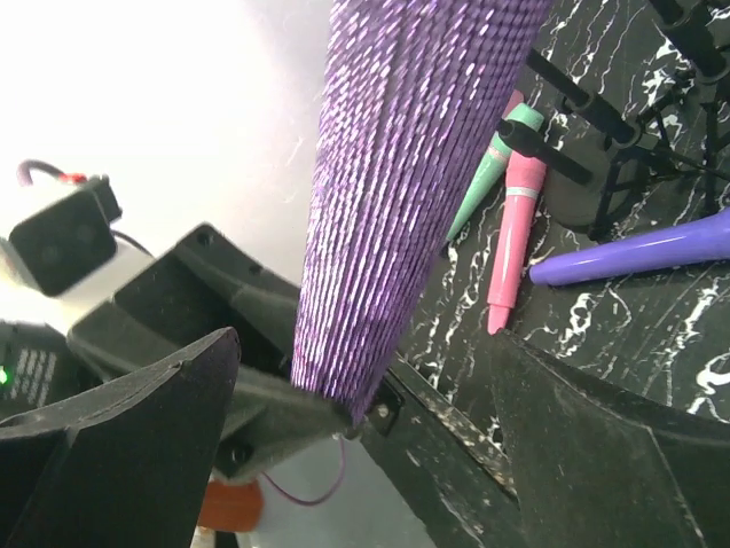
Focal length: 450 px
Is pixel (28, 83) farther from the camera than pixel (327, 135)?
Yes
Work out which of pixel (127, 263) and pixel (432, 292) is closer to the camera.
Pixel (127, 263)
Camera-to-pixel (539, 427) range, in cm?
Approx. 10.3 cm
dist pixel (432, 292) to pixel (28, 83), in cm?
Approx. 67.4 cm
Say how far pixel (453, 326) is from pixel (127, 263). (in cm)
Approx. 46.2 cm
How far is pixel (644, 306) from where the picture was taken, in cm?
Approx. 41.6 cm
Camera distance of pixel (453, 326), in cm?
Approx. 61.4 cm
